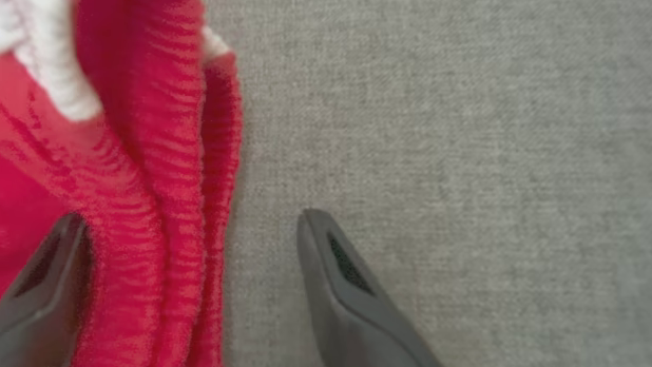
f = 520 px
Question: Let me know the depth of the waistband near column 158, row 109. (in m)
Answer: Approx. 0.09 m

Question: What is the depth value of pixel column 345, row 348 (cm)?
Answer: Approx. 8 cm

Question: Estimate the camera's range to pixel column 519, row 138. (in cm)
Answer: Approx. 11 cm

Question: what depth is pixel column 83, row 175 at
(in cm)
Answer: Approx. 9 cm

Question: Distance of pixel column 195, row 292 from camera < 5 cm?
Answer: No

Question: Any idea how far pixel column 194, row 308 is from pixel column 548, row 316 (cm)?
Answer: Approx. 6 cm

